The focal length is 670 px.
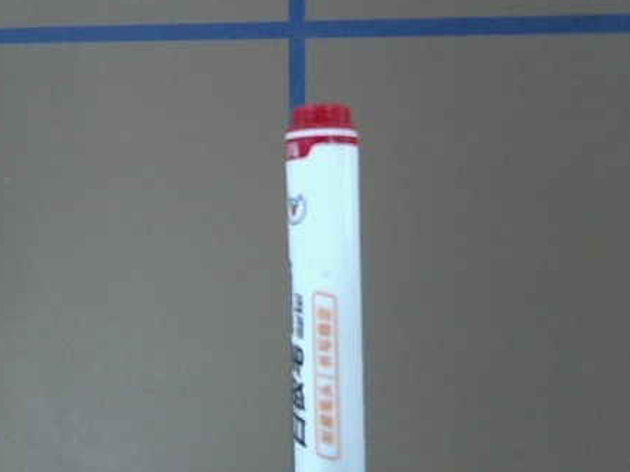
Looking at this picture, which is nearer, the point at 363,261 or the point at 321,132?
the point at 321,132

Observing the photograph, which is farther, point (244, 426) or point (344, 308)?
point (244, 426)

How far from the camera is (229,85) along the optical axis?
15.75 inches

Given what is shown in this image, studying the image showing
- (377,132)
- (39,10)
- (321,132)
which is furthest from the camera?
(39,10)

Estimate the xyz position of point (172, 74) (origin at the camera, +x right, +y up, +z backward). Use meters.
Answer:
(-0.088, 0.100, -0.406)

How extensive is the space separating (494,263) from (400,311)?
0.061 metres

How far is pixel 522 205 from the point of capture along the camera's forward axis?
0.387m

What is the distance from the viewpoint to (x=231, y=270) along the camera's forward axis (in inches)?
16.63

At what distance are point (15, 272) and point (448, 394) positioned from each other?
293mm

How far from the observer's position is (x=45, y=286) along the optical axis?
44.3cm

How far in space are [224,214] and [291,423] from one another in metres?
0.138

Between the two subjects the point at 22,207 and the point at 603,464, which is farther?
the point at 22,207

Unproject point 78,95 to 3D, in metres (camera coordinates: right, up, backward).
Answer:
(-0.151, 0.090, -0.421)

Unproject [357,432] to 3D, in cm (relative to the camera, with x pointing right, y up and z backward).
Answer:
(0.8, -3.7, -12.9)

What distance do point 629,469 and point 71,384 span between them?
1.146ft

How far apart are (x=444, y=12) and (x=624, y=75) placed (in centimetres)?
10.2

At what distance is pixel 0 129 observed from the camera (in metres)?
0.433

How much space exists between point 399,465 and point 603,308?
0.154 m

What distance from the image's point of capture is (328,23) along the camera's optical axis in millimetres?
385

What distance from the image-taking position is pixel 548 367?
40.0 centimetres

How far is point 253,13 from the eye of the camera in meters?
0.391

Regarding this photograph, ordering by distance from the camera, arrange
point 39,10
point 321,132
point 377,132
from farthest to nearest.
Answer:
point 39,10, point 377,132, point 321,132

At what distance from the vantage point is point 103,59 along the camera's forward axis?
0.414 metres
